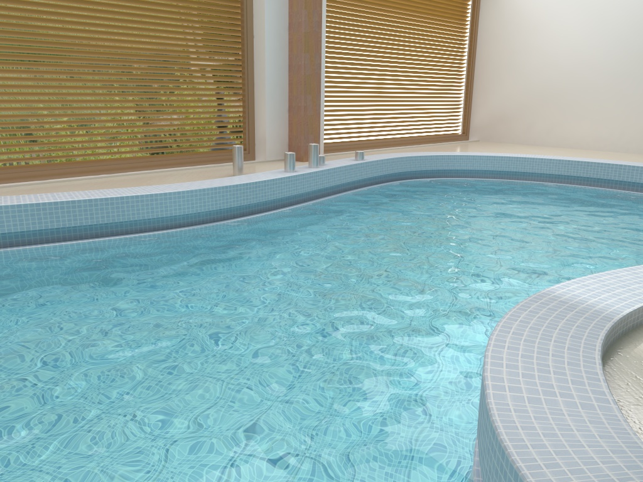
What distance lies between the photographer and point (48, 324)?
279cm

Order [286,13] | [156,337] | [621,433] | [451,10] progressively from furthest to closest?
[451,10] > [286,13] > [156,337] > [621,433]

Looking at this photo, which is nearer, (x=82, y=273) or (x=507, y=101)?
(x=82, y=273)

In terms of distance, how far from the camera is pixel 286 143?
288 inches

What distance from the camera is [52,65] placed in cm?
556

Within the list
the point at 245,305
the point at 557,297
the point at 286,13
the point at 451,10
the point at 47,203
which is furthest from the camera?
the point at 451,10

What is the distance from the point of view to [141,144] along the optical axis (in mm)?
6367

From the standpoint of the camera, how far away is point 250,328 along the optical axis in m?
2.78

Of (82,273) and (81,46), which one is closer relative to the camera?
(82,273)

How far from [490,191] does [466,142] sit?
3.88 metres

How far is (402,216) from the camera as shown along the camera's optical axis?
17.6 ft

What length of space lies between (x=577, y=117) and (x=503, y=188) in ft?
11.5

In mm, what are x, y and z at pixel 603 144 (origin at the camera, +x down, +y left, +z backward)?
(-1611, -4687, -9247)

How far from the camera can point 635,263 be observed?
3.98 metres

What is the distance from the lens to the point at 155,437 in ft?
6.23

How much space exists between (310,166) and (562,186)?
11.4 ft

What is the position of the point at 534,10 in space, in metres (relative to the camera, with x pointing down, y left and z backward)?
(-4.01, -3.69, -9.67)

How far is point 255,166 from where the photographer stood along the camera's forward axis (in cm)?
671

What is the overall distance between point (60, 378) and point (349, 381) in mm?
1179

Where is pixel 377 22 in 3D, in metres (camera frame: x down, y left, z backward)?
(-3.44, -0.89, -8.79)

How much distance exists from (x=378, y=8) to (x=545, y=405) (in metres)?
8.31

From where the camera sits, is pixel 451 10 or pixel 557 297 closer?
pixel 557 297

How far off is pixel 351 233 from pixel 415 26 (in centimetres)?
623
